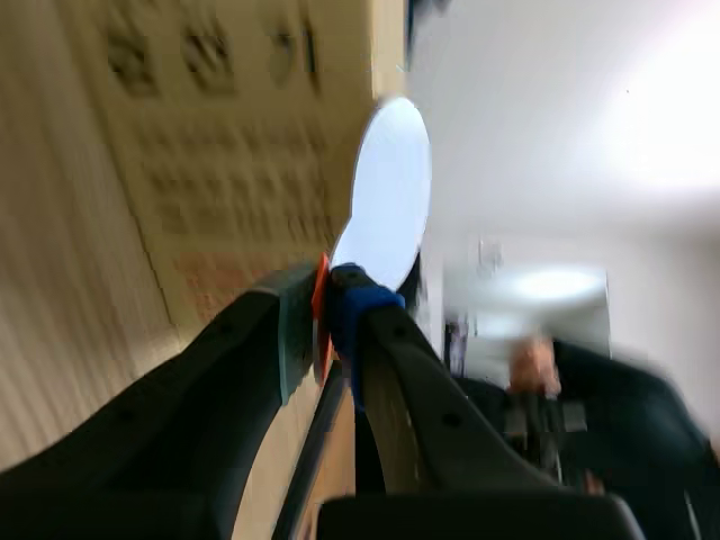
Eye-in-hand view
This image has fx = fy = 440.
<question>Camera-to-point at (x=375, y=117) range in cm?</question>
<answer>Roughly 14.1 cm.</answer>
<question>Along the viewing direction, how far away is the point at (x=489, y=303) in cm?</question>
<answer>About 273.5 cm from the camera.</answer>
<question>Compute the depth of the point at (x=367, y=182) in camera coordinates. Measure in cm.</question>
<answer>About 15.5 cm.</answer>
<question>Is the point at (x=311, y=209) more distant from the camera than 7 cm? Reply YES or NO.</question>
<answer>YES</answer>
<question>How far off is the point at (x=420, y=343) from whoever took this picture in cm?</question>
<answer>Roughly 8.5 cm.</answer>
<question>Give me the depth of the point at (x=434, y=258). Measure in cm.</question>
<answer>Its depth is about 250.4 cm.</answer>
